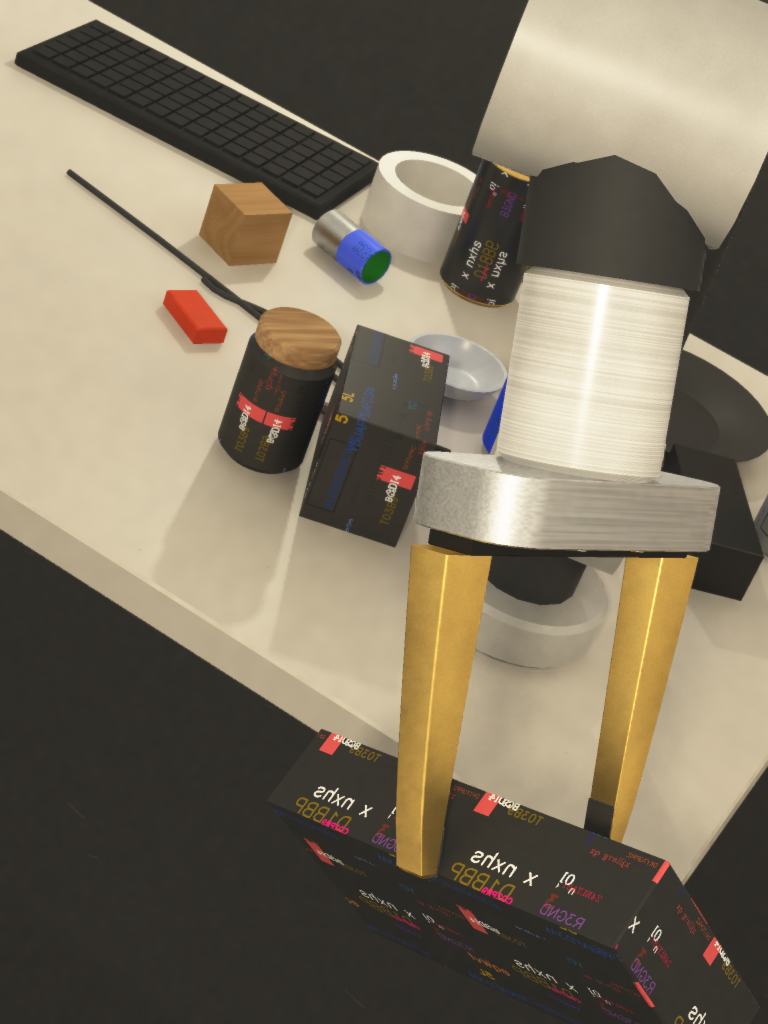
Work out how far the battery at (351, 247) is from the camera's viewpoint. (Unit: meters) 1.70 meters.
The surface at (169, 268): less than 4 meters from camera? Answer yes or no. Yes.
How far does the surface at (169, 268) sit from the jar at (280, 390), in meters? 0.27 meters.
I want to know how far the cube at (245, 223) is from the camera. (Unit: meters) 1.64 meters.
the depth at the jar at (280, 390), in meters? 1.40 meters.
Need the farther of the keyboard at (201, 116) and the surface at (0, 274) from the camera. The keyboard at (201, 116).
